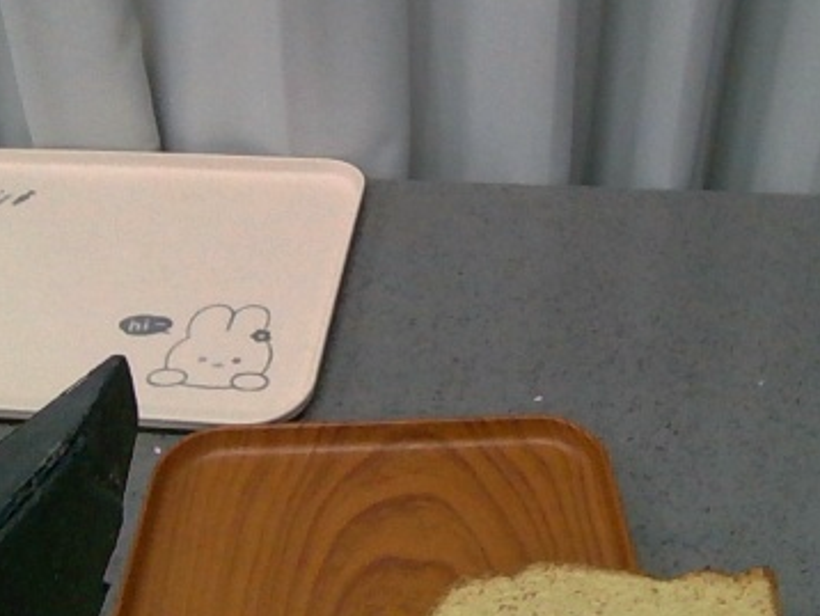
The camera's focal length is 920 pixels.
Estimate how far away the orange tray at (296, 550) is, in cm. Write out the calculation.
Real size: about 22.2 cm
Edges: (127, 573), (633, 558)
Size in pixels = sqrt((633 - 127)^2 + (573 - 558)^2) = 506 px
Depth = focal length * real size / size in pixels = 920 * 22.2 / 506 = 40.4 cm
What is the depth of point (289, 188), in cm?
67.9
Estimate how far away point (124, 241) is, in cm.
62.2
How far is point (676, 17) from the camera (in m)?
0.626
